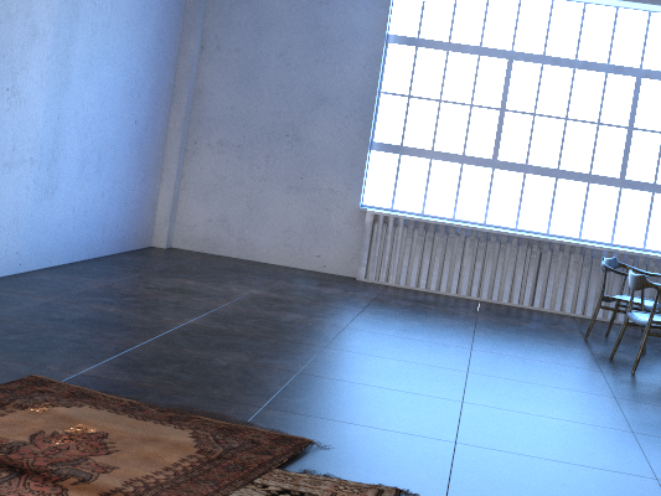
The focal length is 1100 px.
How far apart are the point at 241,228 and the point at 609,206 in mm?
4483

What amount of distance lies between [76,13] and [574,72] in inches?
236

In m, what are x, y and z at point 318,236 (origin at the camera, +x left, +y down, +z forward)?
(0.15, -0.15, 13.48)

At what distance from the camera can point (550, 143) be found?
13.1 metres

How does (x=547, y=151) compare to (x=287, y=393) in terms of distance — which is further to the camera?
(x=547, y=151)

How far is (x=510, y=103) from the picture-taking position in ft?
43.1

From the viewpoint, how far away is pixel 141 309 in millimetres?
8920

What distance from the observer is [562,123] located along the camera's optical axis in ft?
42.8

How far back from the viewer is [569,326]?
466 inches

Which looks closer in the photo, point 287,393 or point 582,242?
point 287,393

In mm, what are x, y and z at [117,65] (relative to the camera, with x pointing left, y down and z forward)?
(2208, -1894, 11368)

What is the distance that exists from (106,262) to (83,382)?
5.34 m

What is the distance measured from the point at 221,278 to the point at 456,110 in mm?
3733

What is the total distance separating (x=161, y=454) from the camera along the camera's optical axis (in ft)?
16.4

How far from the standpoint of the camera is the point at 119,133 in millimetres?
11778

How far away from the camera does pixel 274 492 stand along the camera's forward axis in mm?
4713

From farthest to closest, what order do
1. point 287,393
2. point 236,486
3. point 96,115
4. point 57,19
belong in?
point 96,115, point 57,19, point 287,393, point 236,486

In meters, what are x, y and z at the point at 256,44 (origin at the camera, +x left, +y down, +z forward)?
(0.91, -2.51, 13.44)

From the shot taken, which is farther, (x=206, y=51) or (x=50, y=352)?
(x=206, y=51)

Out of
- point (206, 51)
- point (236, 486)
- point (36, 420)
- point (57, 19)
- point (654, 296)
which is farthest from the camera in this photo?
point (206, 51)

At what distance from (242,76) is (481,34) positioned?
117 inches

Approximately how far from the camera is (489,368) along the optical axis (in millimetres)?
8548

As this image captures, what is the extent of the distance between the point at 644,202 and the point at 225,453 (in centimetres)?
902
